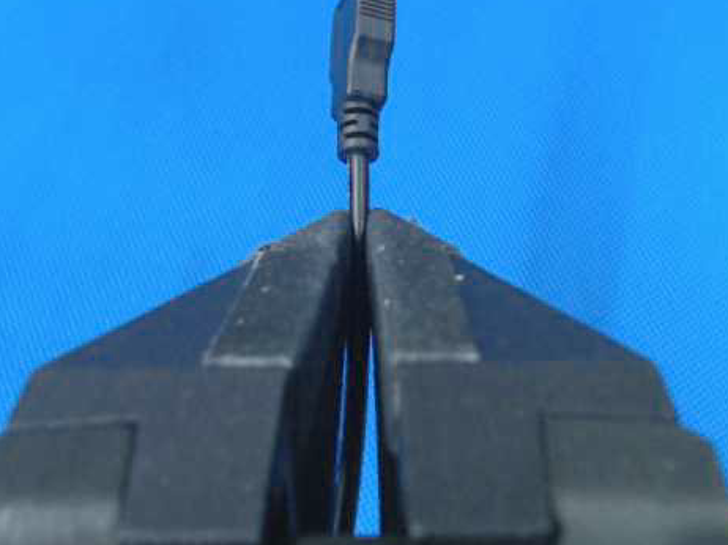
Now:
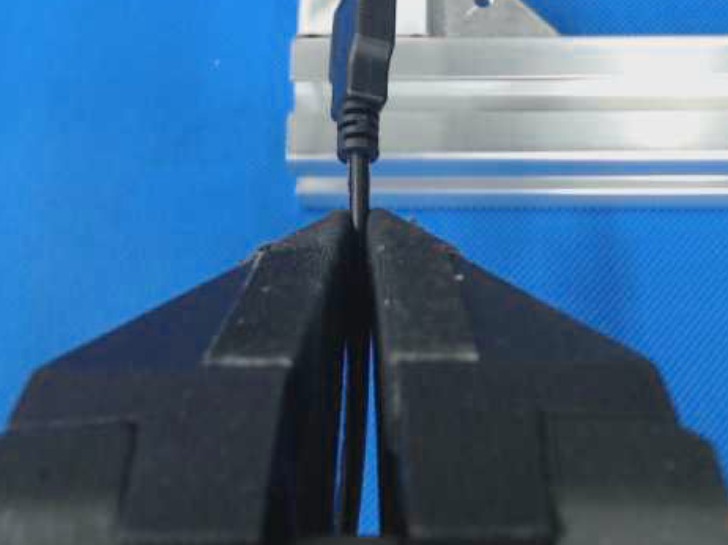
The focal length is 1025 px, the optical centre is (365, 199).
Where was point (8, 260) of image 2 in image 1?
out of view
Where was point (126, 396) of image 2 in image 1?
on the gripper
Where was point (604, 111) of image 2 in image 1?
out of view
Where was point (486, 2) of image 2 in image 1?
out of view
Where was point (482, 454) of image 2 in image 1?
on the gripper
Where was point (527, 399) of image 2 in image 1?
on the gripper
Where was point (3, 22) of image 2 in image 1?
out of view
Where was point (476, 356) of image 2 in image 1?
on the gripper
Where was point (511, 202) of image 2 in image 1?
out of view
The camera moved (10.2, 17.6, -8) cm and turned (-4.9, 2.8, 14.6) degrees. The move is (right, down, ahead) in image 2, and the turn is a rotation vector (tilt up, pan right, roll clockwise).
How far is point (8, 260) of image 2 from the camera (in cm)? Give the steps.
Same point in image 1: out of view, so can't triangulate
Estimated depth ≈ 24.0 cm
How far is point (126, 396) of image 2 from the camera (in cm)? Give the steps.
Same point in image 1: it moves with the camera, so can't triangulate
Estimated depth ≈ 7.6 cm
